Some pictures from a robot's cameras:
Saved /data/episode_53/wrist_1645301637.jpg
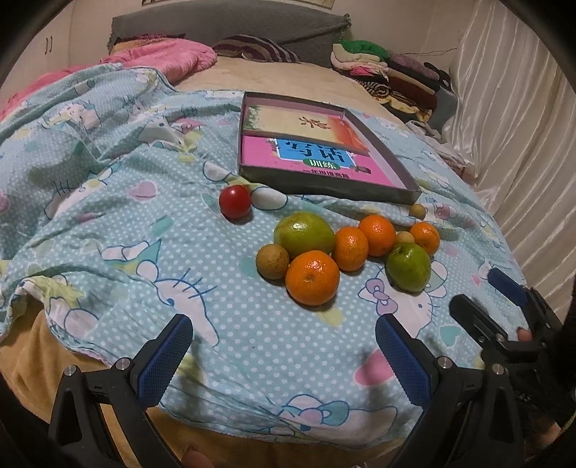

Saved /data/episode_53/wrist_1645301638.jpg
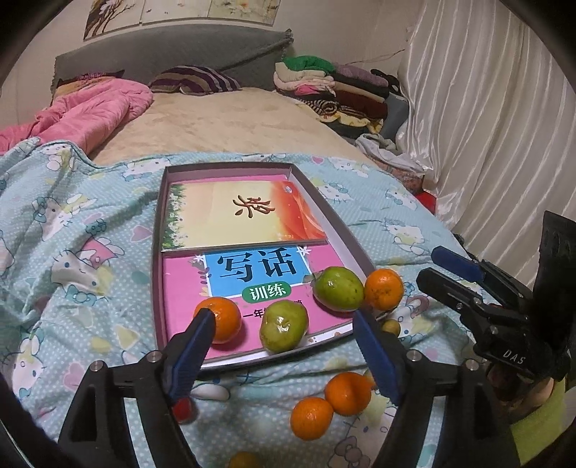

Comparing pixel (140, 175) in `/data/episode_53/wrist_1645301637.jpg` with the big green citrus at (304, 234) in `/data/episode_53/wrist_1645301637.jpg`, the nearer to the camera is the big green citrus at (304, 234) in `/data/episode_53/wrist_1645301637.jpg`.
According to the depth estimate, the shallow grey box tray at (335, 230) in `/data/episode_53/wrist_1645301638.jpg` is 0.30 m from the camera.
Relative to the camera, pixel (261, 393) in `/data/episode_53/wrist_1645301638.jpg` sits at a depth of 0.14 m.
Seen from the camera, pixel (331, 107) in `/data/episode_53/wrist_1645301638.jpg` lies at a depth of 1.31 m.
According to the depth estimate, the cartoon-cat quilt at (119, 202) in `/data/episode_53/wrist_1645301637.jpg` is 0.17 m from the camera.
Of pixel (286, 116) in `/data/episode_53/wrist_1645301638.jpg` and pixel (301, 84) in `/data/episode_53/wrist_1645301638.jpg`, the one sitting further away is pixel (301, 84) in `/data/episode_53/wrist_1645301638.jpg`.
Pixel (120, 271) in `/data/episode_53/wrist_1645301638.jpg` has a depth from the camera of 0.18 m.
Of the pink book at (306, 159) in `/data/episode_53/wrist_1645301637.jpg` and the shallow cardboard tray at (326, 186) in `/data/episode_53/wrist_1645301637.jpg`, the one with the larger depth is the pink book.
